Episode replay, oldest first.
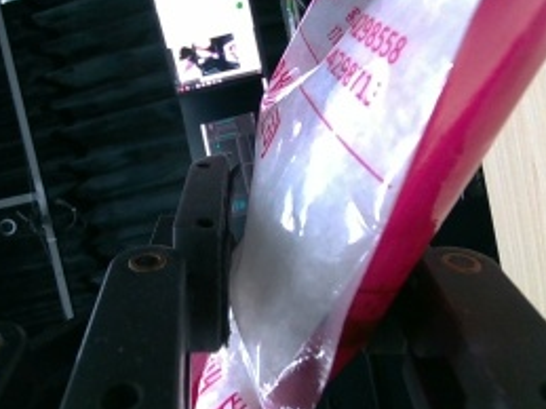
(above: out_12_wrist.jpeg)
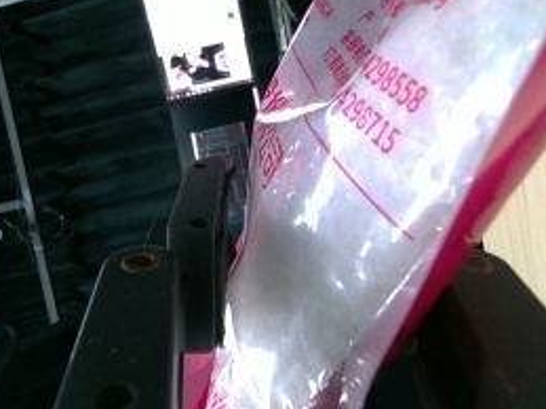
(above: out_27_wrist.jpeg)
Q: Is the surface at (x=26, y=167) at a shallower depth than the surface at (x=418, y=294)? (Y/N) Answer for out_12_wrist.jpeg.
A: N.
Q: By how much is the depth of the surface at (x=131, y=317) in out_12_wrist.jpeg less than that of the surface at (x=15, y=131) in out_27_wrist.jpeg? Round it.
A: 11 ft.
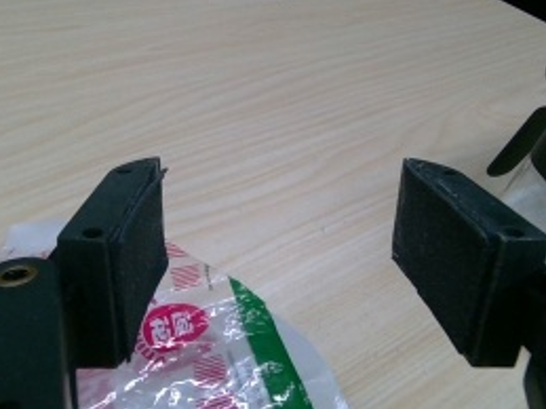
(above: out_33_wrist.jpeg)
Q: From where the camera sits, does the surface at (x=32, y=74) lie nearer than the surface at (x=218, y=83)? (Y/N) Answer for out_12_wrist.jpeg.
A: N.
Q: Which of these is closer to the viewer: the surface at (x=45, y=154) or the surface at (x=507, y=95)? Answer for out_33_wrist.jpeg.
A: The surface at (x=45, y=154).
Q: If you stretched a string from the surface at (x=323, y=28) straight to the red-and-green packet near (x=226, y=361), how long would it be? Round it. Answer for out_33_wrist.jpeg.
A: Approximately 1 ft.
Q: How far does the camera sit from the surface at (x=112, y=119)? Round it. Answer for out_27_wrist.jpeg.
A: Approximately 11 ft.
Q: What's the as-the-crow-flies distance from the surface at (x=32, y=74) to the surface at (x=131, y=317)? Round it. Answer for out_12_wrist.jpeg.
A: Approximately 12 ft.
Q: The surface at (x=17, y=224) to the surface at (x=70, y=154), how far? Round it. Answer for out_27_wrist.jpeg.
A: Approximately 2 ft.
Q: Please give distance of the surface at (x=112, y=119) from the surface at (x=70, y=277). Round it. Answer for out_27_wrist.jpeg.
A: Approximately 4 ft.
